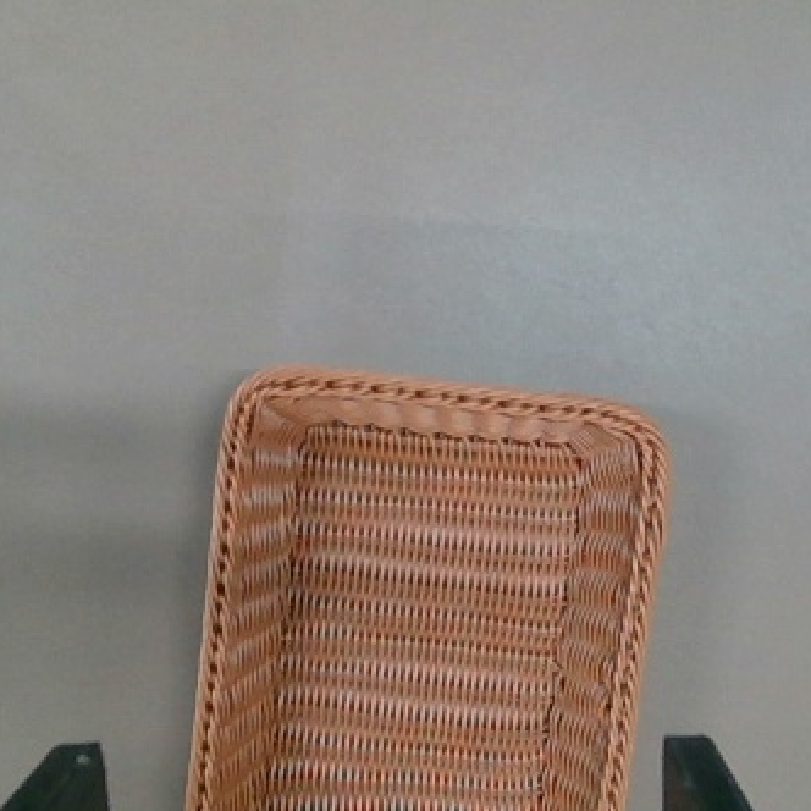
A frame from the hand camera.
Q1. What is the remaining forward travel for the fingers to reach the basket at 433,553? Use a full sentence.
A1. Ignoring sideways offset, the basket at 433,553 is ahead of the fingertips along the gripper's axis by 40.0 centimetres.

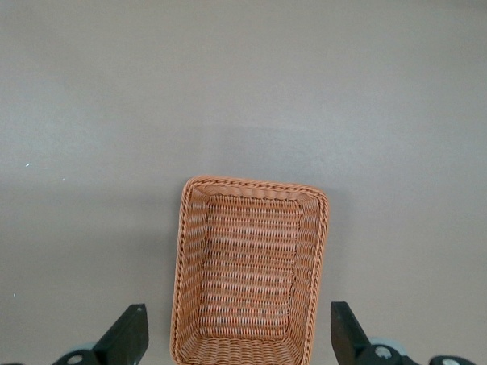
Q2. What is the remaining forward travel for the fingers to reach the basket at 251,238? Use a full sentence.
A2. Ignoring sideways offset, the basket at 251,238 is ahead of the fingertips along the gripper's axis by 40.2 centimetres.

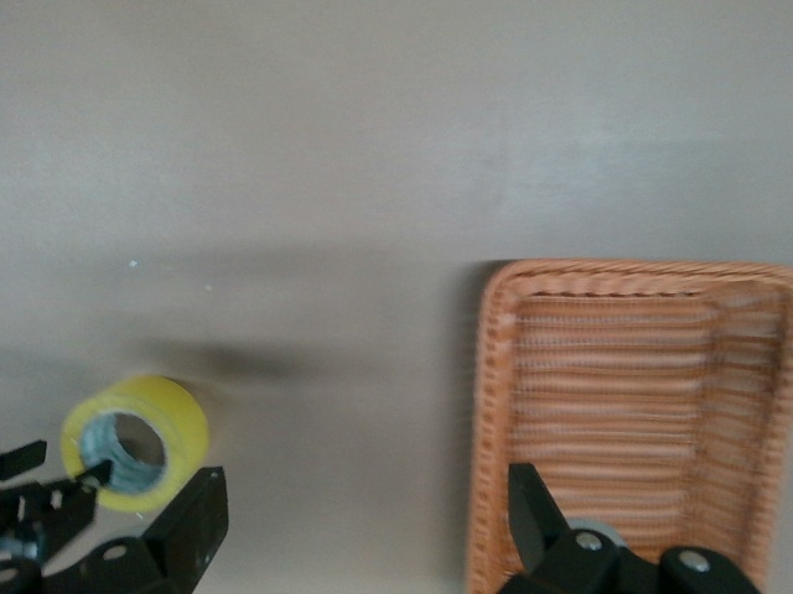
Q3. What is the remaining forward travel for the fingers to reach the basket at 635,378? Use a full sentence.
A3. Ignoring sideways offset, the basket at 635,378 is ahead of the fingertips along the gripper's axis by 25.4 centimetres.

